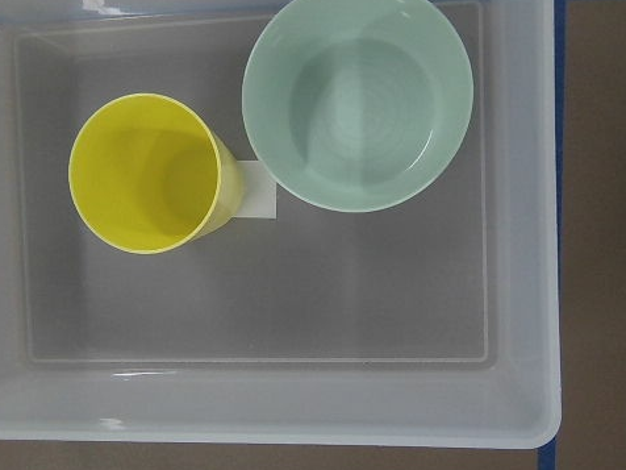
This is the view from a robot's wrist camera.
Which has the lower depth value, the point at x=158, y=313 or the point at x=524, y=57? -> the point at x=524, y=57
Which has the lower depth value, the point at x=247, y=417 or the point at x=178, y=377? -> the point at x=247, y=417
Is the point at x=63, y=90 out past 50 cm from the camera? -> no
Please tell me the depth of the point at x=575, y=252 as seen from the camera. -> 34.8 cm
